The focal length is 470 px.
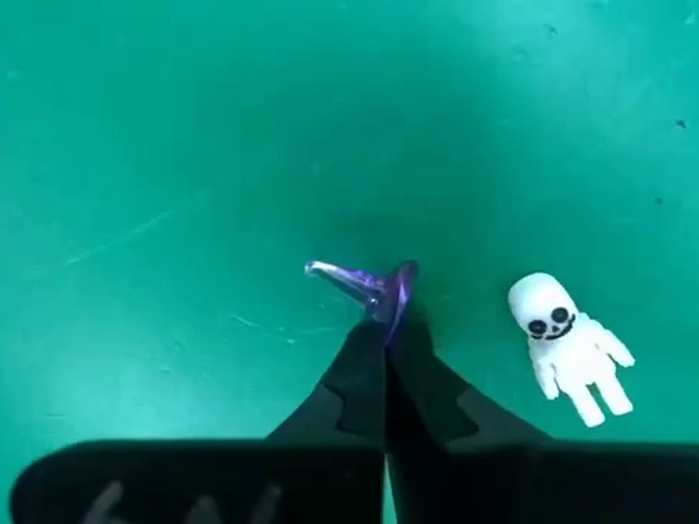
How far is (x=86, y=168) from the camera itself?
0.107 metres

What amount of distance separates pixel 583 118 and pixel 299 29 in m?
0.058

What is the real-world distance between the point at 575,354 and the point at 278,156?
78mm

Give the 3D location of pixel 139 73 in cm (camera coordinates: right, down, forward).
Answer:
(-4.5, -4.0, 9.9)

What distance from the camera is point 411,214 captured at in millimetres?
102

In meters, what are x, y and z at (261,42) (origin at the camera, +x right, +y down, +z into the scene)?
(-0.018, -0.044, 0.095)

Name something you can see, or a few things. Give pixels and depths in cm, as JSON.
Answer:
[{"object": "white skeleton trinket", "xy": [567, 347], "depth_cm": 10.4}, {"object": "purple trinket", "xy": [366, 284], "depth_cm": 10.6}]

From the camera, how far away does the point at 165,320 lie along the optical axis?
0.115m

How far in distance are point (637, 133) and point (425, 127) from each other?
41 mm

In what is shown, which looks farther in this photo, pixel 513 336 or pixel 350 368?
pixel 513 336

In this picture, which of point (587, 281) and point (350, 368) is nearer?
point (350, 368)

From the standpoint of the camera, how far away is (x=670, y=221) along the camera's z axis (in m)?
0.097

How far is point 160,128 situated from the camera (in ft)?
0.335

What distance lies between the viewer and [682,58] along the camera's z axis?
88mm

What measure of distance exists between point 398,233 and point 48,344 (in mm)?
95

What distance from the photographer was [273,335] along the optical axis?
0.374 ft

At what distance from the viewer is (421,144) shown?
0.098 meters

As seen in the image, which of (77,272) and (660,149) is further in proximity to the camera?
(77,272)
